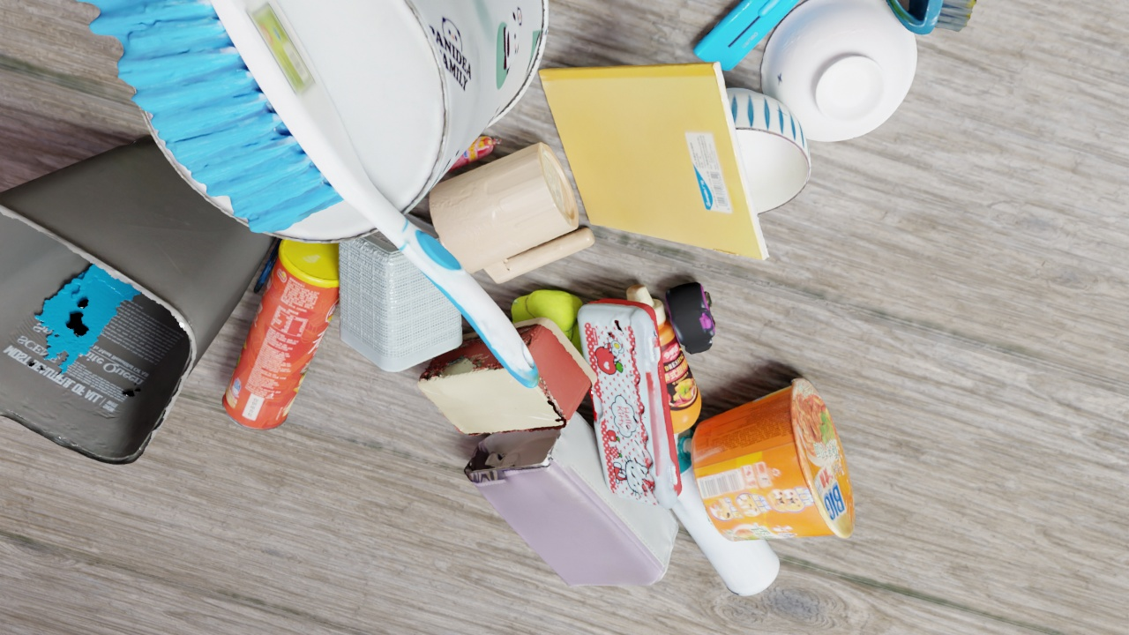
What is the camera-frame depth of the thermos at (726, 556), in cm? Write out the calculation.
Edges: (675, 435), (775, 580)
Real size across the line of sight ≈ 18.6 cm
Size in pixels = √((775 - 675)² + (580 - 435)²) = 176 px
Focal length ≈ 810 px
Distance from the camera = focal length × real size / size in pixels = 810 × 18.6 / 176 = 85.6 cm
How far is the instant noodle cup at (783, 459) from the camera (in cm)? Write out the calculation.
Edges: (692, 460), (846, 460)
Real size across the line of sight ≈ 14.7 cm
Size in pixels = 846 - 692 = 154 px
Distance from the camera = focal length × real size / size in pixels = 810 × 14.7 / 154 = 77.3 cm
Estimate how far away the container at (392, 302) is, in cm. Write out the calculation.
Edges: (339, 243), (448, 351)
Real size across the line of sight ≈ 13.9 cm
Size in pixels = √((448 - 339)² + (351 - 243)²) = 153 px
Distance from the camera = focal length × real size / size in pixels = 810 × 13.9 / 153 = 73.6 cm
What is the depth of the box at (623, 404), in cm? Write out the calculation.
Edges: (613, 299), (645, 502)
Real size across the line of sight ≈ 18.9 cm
Size in pixels = √((645 - 613)² + (502 - 299)²) = 206 px
Distance from the camera = focal length × real size / size in pixels = 810 × 18.9 / 206 = 74.3 cm
